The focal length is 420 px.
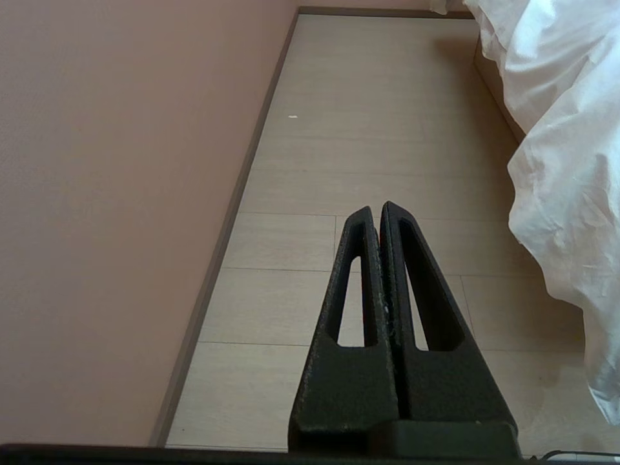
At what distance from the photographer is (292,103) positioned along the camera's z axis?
153.6 centimetres

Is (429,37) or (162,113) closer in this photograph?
(162,113)

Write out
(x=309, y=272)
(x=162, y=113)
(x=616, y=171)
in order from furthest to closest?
(x=309, y=272) > (x=162, y=113) > (x=616, y=171)

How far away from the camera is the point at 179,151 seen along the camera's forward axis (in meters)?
0.748

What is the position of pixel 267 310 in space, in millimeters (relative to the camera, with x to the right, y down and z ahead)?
(-84, 164, 886)

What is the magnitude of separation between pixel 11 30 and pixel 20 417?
345 mm

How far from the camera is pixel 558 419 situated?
69.8 cm

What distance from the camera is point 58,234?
1.461 ft

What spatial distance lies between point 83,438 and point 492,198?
106.2 cm

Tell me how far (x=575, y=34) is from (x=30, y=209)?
2.341 ft

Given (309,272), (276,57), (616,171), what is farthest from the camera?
(276,57)

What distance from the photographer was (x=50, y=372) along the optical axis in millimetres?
439

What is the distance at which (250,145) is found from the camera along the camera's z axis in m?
1.255

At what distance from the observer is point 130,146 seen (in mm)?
585

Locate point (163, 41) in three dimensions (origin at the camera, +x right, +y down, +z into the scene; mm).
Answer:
(-227, -299, 675)

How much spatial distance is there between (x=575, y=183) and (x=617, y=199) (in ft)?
0.153

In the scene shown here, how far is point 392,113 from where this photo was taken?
1.478 m

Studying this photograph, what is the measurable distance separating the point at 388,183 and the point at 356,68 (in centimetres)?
78.1

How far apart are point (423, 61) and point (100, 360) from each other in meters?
1.747

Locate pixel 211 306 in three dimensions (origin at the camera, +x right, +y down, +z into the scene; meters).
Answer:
(-0.202, 0.155, 0.898)

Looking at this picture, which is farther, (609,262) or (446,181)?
(446,181)

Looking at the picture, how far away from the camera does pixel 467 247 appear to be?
1.009 m
